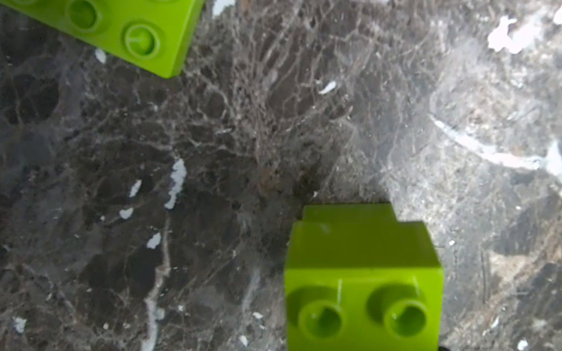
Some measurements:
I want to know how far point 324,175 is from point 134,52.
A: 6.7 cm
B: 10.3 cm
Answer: A
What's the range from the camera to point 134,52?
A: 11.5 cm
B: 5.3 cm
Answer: A
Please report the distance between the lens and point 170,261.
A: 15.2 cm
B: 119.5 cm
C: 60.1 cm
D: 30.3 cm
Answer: A
